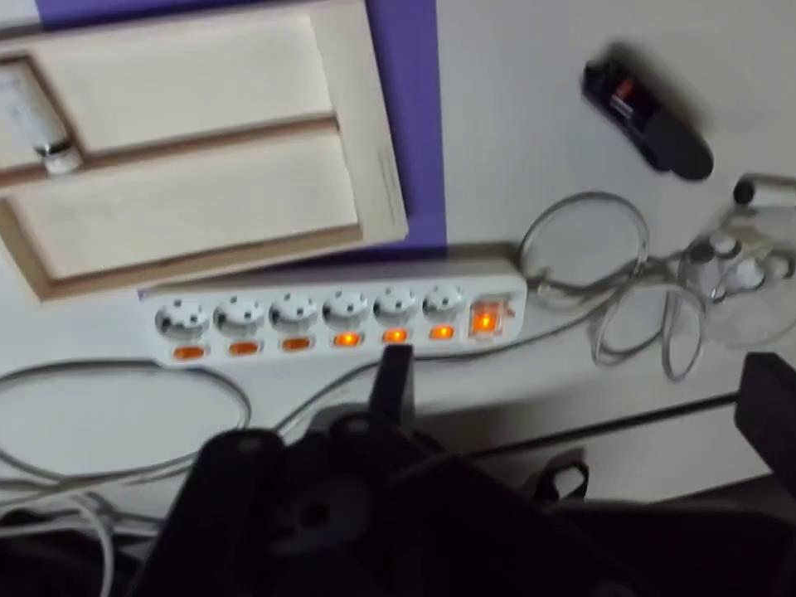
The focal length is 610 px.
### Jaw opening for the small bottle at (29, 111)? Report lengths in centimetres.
2.9 centimetres

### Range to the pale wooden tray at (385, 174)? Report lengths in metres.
0.478 metres

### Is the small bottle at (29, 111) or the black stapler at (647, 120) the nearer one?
the small bottle

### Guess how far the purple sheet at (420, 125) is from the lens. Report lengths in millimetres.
478 millimetres

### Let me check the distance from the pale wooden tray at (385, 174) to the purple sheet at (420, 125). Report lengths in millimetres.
48 millimetres

